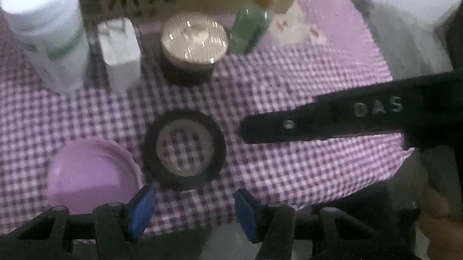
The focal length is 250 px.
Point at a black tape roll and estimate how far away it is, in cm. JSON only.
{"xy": [174, 119], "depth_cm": 19.3}
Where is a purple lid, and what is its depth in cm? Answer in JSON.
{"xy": [91, 172], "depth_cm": 17.7}
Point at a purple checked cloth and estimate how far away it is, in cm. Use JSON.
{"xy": [10, 125], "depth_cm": 17.5}
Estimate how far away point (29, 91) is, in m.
0.188
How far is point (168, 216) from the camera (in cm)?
18.1
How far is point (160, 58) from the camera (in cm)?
20.3
